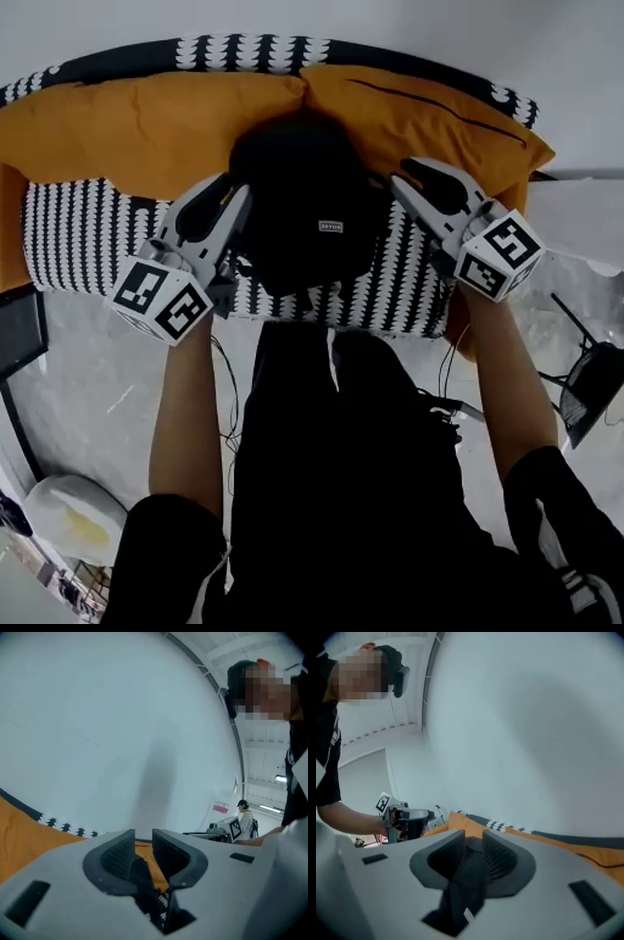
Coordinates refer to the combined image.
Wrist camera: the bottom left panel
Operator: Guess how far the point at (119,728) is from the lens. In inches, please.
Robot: It's 13.4in away.
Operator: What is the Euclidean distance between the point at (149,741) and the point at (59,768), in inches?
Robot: The distance is about 16.3in.
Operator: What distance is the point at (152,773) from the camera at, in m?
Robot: Roughly 0.476m.
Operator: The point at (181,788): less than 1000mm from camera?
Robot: yes
